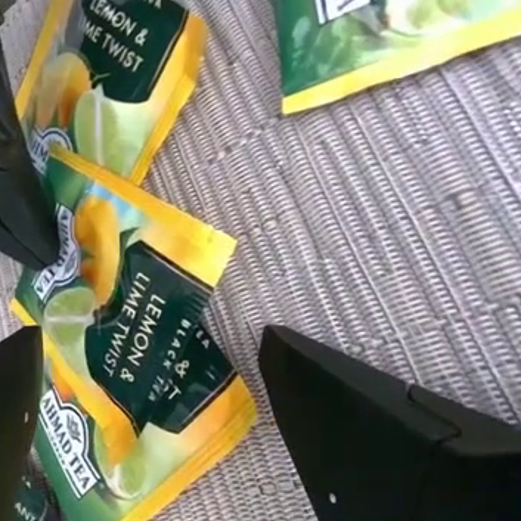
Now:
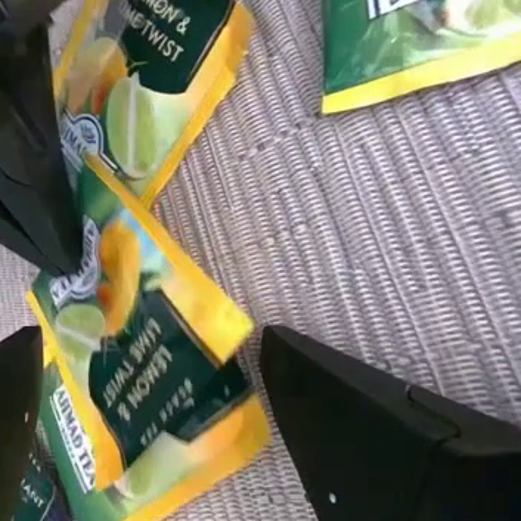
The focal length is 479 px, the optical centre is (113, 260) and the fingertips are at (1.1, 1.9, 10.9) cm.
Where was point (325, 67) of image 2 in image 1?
[282, 71]
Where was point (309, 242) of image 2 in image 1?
[280, 237]
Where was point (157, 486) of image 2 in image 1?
[149, 482]
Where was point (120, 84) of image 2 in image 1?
[85, 97]
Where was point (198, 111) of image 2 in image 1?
[162, 117]
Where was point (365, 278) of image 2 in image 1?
[334, 266]
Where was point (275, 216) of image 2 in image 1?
[246, 214]
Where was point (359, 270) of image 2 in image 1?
[328, 260]
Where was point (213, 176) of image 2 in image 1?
[185, 180]
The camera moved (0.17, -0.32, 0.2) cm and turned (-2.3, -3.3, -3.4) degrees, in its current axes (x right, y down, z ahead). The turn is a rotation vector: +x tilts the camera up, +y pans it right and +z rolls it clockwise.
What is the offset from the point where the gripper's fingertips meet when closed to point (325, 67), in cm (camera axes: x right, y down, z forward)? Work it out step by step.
Same point in image 1: (282, 71)
Lens distortion: small
With the camera's turn undone = (282, 71) rotated by (2.3, 3.3, 3.4) degrees = (329, 55)
Shift in y = 55 - 67 = -12 px
Pixels from centre = 55 - 260 = -205 px
Depth = (focal length * move down - pixels from centre * move ahead) / shift = (479 * (-0.32) - (-205) * 0.2) / (-12) = (-153.28 - (-41)) / (-12) = -112.28 / (-12) = 9.4 cm
Right of the camera = (x - centre x) * depth / focal length = (325 - 113) * 9.4 / 479 = 4.2 cm
Down from the camera = (y - centre y) * depth / focal length = (67 - 260) * 9.4 / 479 = -3.8 cm
Offset = (right, down, depth) - fingertips = (4.2, -3.8, 9.4) - (1.1, 1.9, 10.9) = (3.1, -5.7, -1.5) cm
If I closed now, would that point be between the fingertips? no
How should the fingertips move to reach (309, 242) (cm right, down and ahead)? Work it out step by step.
Same point in image 1: (280, 237)
Lens distortion: small
With the camera's turn undone = (280, 237) rotated by (2.3, 3.3, 3.4) degrees = (314, 228)
Shift in y = 228 - 242 = -14 px
Pixels from centre = 228 - 260 = -32 px
Depth = (focal length * move down - pixels from centre * move ahead) / shift = (479 * (-0.32) - (-32) * 0.2) / (-14) = (-153.28 - (-6.4)) / (-14) = -146.88 / (-14) = 10.5 cm
Right of the camera = (x - centre x) * depth / focal length = (309 - 113) * 10.5 / 479 = 4.3 cm
Down from the camera = (y - centre y) * depth / focal length = (242 - 260) * 10.5 / 479 = -0.4 cm
Offset = (right, down, depth) - fingertips = (4.3, -0.4, 10.5) - (1.1, 1.9, 10.9) = (3.2, -2.3, -0.4) cm
If I closed now, would that point be between the fingertips? no
